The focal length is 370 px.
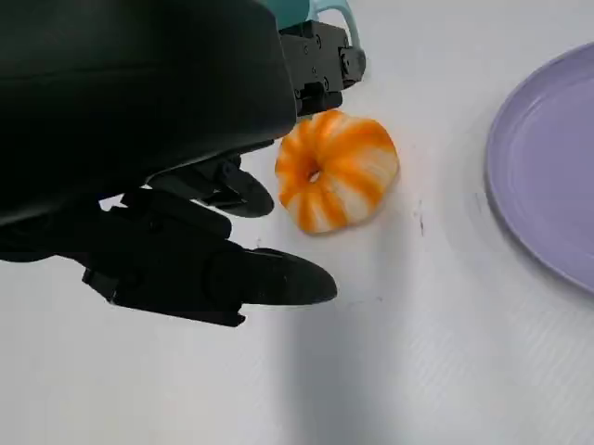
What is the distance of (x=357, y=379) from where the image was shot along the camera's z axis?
263mm

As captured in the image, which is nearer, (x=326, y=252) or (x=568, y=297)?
(x=568, y=297)

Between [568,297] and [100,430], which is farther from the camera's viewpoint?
[100,430]

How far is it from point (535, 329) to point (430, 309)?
0.07 meters

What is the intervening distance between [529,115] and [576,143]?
3.9cm

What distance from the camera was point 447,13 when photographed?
0.36m

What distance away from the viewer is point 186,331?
1.070 feet

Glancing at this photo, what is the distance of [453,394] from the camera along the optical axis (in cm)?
23.9

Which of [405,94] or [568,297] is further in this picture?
[405,94]

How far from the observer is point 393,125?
332mm

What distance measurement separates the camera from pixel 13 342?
0.39m

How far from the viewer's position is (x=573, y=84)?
28.3 cm

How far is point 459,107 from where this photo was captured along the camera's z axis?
0.32 m

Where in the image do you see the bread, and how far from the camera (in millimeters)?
[336, 169], 283 millimeters

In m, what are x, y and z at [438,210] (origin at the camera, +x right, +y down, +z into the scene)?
(0.108, -0.010, 0.290)

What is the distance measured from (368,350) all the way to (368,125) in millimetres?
170

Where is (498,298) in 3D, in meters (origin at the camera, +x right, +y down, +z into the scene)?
(0.137, 0.053, 0.253)

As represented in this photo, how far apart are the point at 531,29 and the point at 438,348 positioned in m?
0.29
